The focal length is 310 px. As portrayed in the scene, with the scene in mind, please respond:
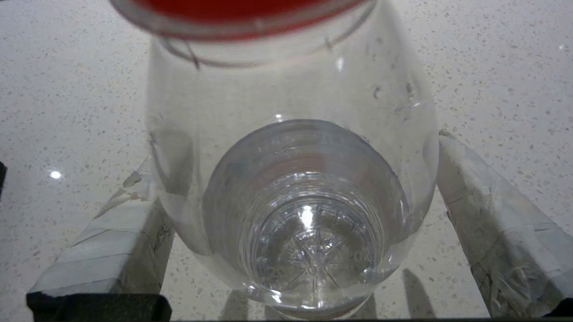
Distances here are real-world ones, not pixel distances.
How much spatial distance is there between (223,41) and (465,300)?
27.0 centimetres

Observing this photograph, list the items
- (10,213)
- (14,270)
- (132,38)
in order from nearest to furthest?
(14,270) < (10,213) < (132,38)

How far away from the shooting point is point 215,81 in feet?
0.84

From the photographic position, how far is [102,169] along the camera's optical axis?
24.9cm

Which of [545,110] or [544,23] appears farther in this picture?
[544,23]

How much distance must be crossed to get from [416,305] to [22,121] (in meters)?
0.36

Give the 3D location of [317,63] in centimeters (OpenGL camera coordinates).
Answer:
(2.5, 8.1, -25.7)

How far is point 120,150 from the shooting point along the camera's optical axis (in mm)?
257

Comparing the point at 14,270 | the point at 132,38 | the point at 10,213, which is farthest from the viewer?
the point at 132,38

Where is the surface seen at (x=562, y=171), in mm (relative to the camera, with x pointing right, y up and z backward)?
(188, -7, -210)

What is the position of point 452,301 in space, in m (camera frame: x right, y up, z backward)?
(0.096, -0.081, -0.178)

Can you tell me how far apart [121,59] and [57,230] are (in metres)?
0.18

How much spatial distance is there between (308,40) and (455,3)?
0.527 ft

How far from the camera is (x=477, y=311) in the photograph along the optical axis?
0.17 m

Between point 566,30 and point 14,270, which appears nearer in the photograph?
point 14,270

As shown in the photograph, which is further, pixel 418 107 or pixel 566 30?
pixel 566 30

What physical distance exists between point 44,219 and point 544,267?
0.29 meters

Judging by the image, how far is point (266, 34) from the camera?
11.04 inches

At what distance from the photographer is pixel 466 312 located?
6.82 inches

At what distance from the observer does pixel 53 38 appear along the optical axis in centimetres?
34.5

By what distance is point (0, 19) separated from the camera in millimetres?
375

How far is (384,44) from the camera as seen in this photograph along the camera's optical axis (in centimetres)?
26.3

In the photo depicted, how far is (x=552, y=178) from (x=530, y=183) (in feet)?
0.05
